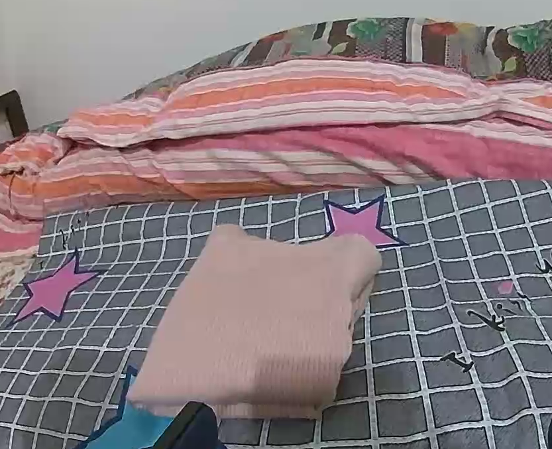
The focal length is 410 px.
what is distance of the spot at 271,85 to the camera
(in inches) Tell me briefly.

24.3in from the camera.

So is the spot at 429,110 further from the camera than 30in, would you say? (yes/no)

no

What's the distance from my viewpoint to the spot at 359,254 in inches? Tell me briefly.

Somewhere near 16.1in.

